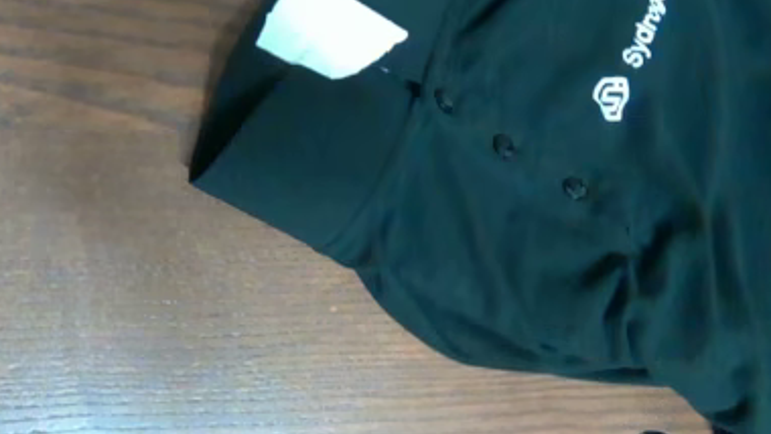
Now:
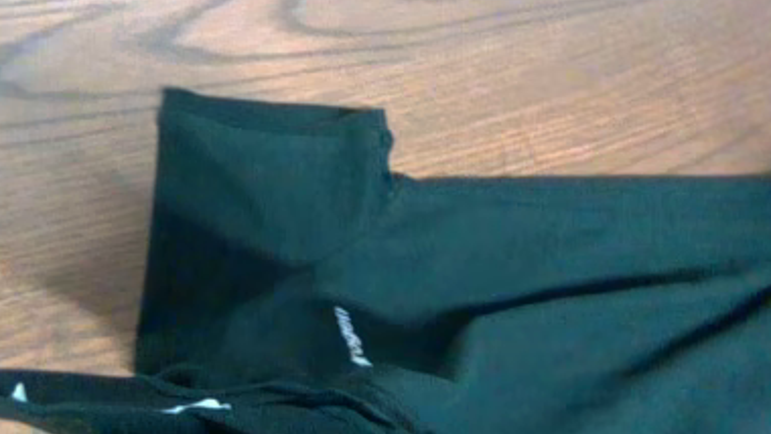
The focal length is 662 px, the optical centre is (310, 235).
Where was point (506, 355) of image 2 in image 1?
[676, 179]
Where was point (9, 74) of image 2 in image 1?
out of view
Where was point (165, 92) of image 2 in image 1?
out of view
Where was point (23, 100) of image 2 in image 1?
out of view
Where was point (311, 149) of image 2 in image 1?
out of view
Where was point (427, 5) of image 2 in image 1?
out of view
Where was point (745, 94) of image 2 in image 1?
out of view
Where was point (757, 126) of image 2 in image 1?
out of view
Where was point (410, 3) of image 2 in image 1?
out of view
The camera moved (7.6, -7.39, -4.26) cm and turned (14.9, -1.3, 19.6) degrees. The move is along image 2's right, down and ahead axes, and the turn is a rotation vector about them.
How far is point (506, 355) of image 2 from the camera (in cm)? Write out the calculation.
In image 1: (676, 179)
Lens distortion: small
Corrected for the turn = (676, 179) rotated by (-14.9, 1.3, -19.6) degrees = (680, 226)
Parallax in x = 680 - 506 = 174 px
Pixels from centre = 680 - 310 = 370 px
Depth = (focal length * move right - pixels from centre * move ahead) / parallax = (662 * 7.6 - 370 * (-4.26)) / 174 = (5031.2 - (-1576.2)) / 174 = 6607.4 / 174 = 38.0 cm
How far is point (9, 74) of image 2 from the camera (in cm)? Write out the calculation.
In image 1: out of view, so can't triangulate
Estimated depth ≈ 42.4 cm
